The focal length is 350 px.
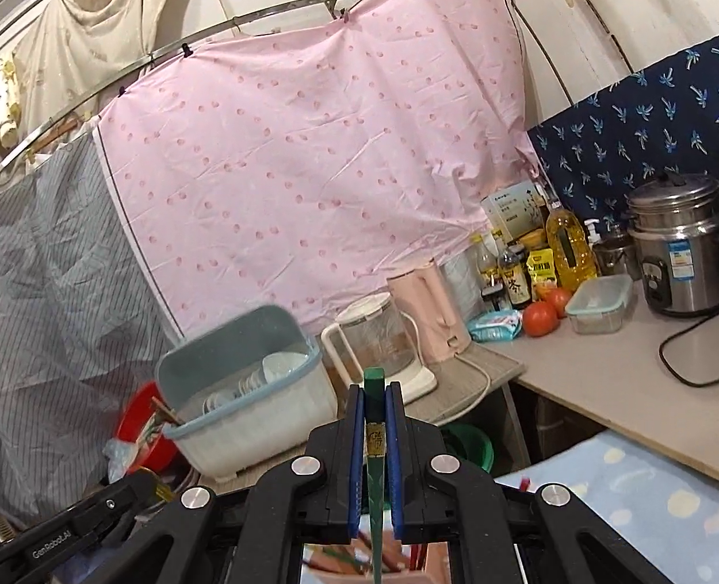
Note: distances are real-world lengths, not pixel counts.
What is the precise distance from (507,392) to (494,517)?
0.75 m

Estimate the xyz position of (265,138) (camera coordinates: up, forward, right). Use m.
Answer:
(0.423, 0.896, -0.261)

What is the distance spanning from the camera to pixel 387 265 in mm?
1019

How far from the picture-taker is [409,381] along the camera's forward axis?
0.77 meters

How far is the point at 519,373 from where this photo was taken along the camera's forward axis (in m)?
0.68

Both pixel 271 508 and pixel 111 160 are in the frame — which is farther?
pixel 111 160

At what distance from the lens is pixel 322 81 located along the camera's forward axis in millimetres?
937

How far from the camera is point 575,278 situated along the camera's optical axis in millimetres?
807

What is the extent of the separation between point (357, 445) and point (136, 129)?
3.638ft

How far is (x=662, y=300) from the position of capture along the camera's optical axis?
1.720 ft

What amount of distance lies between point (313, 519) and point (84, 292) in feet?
3.59

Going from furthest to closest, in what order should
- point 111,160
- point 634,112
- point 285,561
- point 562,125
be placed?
point 562,125 > point 111,160 > point 634,112 > point 285,561

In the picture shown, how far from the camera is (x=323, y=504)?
68 mm

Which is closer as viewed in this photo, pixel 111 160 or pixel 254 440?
pixel 254 440

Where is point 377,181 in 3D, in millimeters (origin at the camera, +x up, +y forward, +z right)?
(315, 985, 50)

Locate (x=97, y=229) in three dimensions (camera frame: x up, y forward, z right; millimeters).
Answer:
(190, 815, -757)

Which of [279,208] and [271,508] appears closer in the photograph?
[271,508]

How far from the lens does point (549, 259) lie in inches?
34.67

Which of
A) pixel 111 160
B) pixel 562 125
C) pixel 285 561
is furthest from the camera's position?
pixel 562 125

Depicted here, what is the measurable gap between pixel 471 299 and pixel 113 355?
43.67 inches

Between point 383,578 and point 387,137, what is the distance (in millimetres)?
1043

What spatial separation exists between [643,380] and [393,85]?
3.428ft

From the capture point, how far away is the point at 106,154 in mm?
796
